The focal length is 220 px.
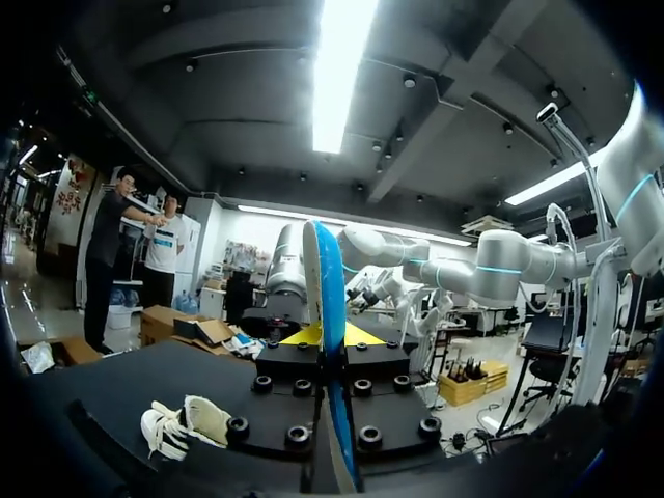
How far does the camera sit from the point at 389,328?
5.684 feet

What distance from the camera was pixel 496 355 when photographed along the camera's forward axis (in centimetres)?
279.8

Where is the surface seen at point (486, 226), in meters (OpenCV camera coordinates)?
(3.503, -0.390, 4.178)

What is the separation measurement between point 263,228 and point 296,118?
2.908 metres

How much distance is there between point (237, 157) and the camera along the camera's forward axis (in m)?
4.046

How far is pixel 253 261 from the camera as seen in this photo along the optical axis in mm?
4913

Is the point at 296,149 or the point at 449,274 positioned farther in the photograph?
the point at 296,149

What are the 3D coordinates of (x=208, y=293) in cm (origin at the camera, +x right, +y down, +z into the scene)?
(-232.7, 91.5, 350.2)

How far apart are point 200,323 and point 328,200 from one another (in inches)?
153.35

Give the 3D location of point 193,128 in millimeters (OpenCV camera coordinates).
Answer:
(-2583, -2123, 3007)

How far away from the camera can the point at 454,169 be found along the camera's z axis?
3.577 metres

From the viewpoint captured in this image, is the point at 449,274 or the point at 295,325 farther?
the point at 449,274

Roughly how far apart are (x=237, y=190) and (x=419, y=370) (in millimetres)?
4869

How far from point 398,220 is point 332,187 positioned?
1687 millimetres

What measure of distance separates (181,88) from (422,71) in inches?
129.89

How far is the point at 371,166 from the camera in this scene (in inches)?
154.68

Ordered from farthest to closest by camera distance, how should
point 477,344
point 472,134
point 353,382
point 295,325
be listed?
point 477,344 → point 472,134 → point 295,325 → point 353,382

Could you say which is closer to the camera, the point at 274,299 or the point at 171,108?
the point at 274,299

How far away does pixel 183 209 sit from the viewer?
14.160 feet

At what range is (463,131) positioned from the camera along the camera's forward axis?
8.466ft

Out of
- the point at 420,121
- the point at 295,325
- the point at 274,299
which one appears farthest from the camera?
the point at 420,121

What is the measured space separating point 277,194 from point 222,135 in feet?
6.002

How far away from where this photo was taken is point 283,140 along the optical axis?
11.334 ft
